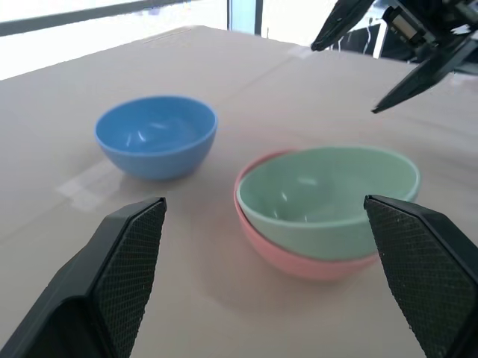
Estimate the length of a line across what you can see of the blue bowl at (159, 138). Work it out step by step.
True span ≈ 12.7 cm
Endpoints: (96, 138), (213, 138)
Span in pixels = 213 - 96 = 117 px
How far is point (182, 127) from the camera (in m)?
0.384
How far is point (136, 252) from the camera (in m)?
0.075
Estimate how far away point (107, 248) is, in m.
0.066
